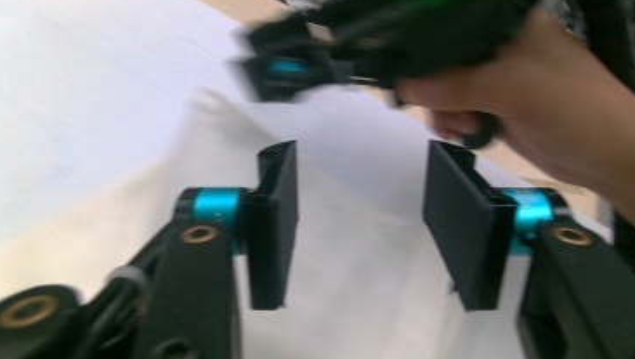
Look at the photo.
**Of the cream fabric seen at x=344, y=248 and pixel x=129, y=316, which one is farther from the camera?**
The cream fabric seen at x=344, y=248

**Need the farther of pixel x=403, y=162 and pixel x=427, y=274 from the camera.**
Pixel x=403, y=162

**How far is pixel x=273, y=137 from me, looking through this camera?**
26.3 centimeters

